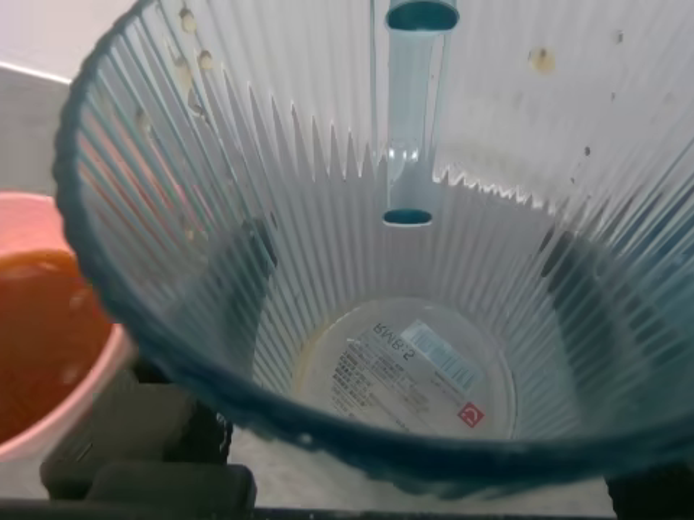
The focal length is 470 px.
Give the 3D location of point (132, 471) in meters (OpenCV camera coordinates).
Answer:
(-0.031, 0.031, 0.069)

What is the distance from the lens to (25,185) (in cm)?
37.2

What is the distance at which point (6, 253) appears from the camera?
28.3 centimetres

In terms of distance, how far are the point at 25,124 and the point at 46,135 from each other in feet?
0.070

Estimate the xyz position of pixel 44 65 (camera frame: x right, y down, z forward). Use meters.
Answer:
(-0.256, -0.165, 0.407)

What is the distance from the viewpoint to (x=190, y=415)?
3.09 inches

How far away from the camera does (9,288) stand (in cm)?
28.8

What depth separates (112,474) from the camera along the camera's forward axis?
68 mm

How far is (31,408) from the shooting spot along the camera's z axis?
267 mm

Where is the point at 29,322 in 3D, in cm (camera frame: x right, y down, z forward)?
(-19.0, 3.8, 28.7)

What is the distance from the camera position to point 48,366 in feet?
0.918

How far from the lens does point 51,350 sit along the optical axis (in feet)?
0.929

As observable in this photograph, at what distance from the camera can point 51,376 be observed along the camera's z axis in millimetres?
278
